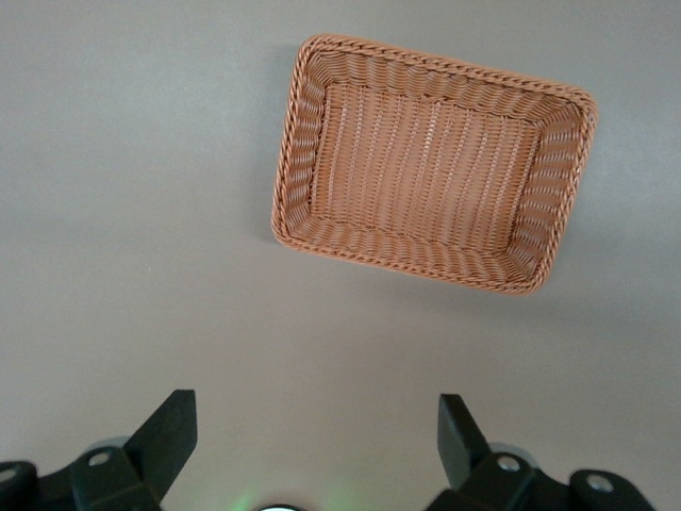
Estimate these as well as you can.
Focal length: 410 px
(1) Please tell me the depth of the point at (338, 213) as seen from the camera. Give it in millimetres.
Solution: 551 mm
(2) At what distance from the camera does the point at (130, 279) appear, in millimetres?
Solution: 582 mm
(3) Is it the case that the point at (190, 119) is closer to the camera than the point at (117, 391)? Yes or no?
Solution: yes
